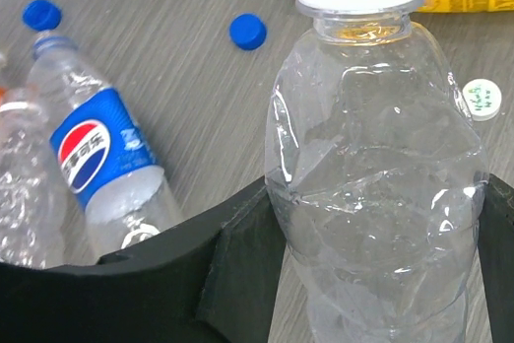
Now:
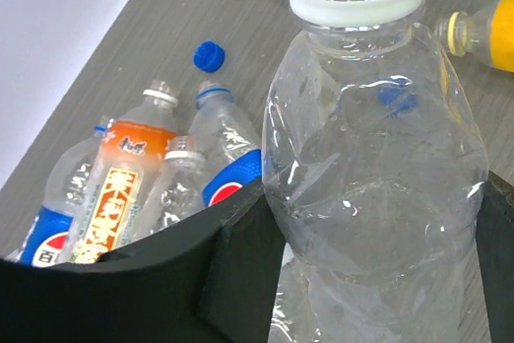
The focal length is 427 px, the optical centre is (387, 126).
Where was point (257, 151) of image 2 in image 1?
[111, 89]
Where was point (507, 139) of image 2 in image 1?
hidden
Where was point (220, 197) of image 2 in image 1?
[72, 138]
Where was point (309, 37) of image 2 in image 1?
moved
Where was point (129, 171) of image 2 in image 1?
out of view
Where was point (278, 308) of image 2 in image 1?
[146, 222]
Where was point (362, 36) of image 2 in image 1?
moved
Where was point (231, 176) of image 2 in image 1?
[84, 116]
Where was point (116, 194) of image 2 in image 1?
out of view
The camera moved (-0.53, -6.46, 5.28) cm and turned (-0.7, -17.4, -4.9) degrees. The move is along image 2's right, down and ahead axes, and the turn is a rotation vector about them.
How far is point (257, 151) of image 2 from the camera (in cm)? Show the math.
In image 1: (111, 89)
Lens distortion: small
Corrected for the turn = (111, 89) rotated by (0.7, 17.4, 4.9) degrees = (272, 73)
Disparity in y = 73 - 151 = -78 px
Pixels from centre = 73 - 126 = -53 px
Depth = (focal length × move down - pixels from centre × move ahead) / disparity = (427 × (-6.46) - (-53) × 5.28) / (-78) = (-2758.42 - (-279.84)) / (-78) = -2478.58 / (-78) = 31.8 cm
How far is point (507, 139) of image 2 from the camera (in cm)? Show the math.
In image 1: hidden, so can't triangulate
Depth ≈ 29.1 cm
